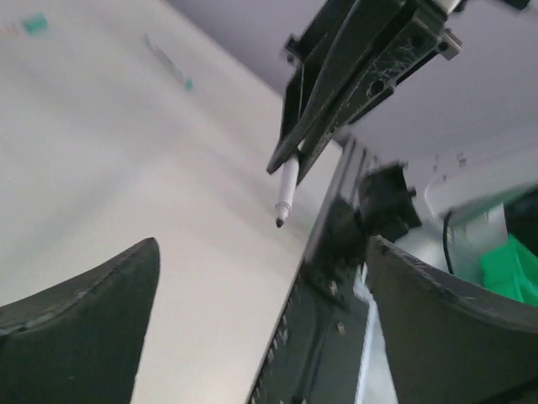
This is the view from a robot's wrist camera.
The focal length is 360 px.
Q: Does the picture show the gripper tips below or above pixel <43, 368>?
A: Above.
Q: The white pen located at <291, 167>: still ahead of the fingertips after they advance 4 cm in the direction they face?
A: Yes.
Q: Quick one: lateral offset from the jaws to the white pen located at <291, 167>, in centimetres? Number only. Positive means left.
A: -1.6
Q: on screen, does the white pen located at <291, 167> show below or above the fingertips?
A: Above.
